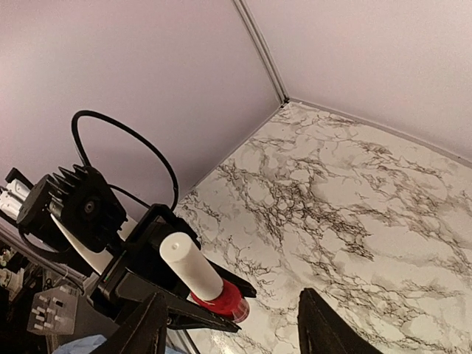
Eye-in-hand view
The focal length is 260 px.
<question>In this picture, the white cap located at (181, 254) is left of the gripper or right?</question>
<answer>Left, I think.</answer>
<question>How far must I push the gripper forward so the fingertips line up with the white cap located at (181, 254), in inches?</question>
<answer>0.5 in from the fingertips.</answer>
